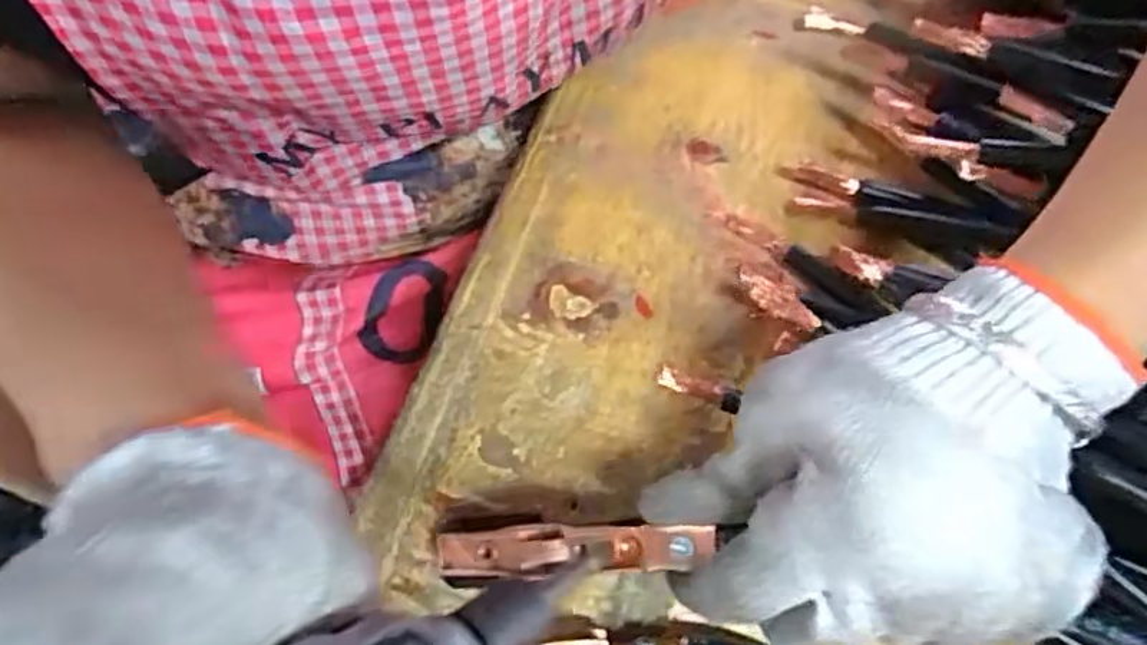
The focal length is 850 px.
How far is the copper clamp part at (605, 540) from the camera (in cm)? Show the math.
Edges: (437, 554), (718, 544)
True size ≈ 9.1 cm
Apparent size = √((718 - 437)² + (554 - 544)²) = 281 px
Depth = focal length · true size / apparent size = 850 · 9.1 / 281 = 27.5 cm
